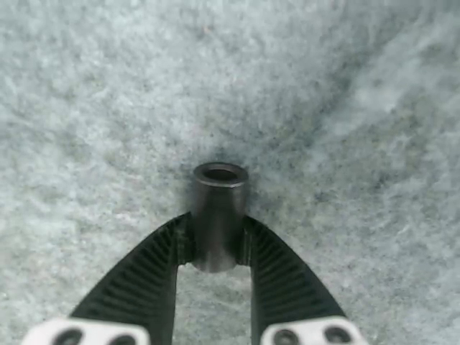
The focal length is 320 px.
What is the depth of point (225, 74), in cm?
10.0
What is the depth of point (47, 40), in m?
0.097
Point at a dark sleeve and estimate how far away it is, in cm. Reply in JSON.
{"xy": [219, 205], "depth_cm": 10.1}
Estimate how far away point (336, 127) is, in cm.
10.6
